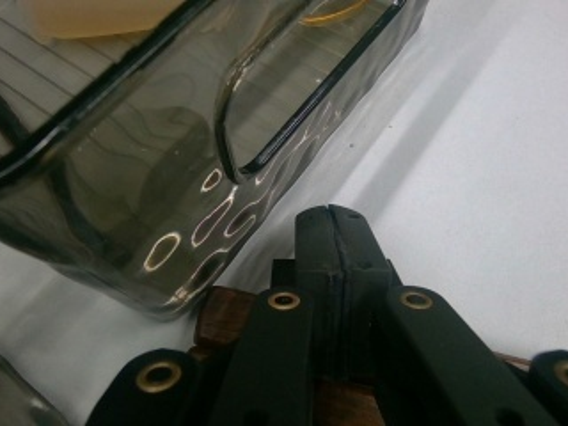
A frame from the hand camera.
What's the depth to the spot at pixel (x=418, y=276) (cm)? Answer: Close to 11.3 centimeters.
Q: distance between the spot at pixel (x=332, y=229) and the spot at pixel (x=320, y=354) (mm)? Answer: 28 millimeters
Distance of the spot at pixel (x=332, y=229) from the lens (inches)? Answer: It's about 3.6 inches away.
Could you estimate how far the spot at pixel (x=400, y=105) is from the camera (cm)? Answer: 13.9 centimeters from the camera.
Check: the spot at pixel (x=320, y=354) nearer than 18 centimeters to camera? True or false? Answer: True
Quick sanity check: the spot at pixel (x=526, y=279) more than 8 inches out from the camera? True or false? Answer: False
